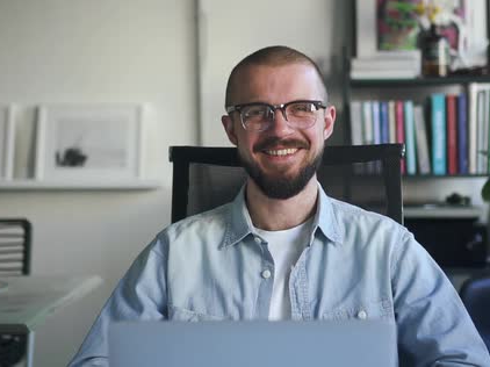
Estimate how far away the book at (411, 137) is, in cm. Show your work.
Opposite edges: (408, 100), (411, 175)
True span ≈ 32.1 cm
Span in the image = √((411 - 408)² + (175 - 100)²) = 75 px
Focal length ≈ 650 px
Depth = focal length × true span / span in the image = 650 × 32.1 / 75 = 278.2 cm
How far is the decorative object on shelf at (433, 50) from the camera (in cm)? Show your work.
Opposite edges: (433, 23), (435, 77)
True span ≈ 23.5 cm
Span in the image = √((435 - 433)² + (77 - 23)²) = 54 px
Depth = focal length × true span / span in the image = 650 × 23.5 / 54 = 282.9 cm
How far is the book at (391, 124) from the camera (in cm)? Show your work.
Opposite edges: (391, 100), (392, 143)
True span ≈ 18.3 cm
Span in the image = √((392 - 391)² + (143 - 100)²) = 43 px
Depth = focal length × true span / span in the image = 650 × 18.3 / 43 = 276.6 cm
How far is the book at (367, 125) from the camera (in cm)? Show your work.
Opposite edges: (367, 101), (368, 144)
True span ≈ 18.7 cm
Span in the image = √((368 - 367)² + (144 - 101)²) = 43 px
Depth = focal length × true span / span in the image = 650 × 18.7 / 43 = 282.7 cm
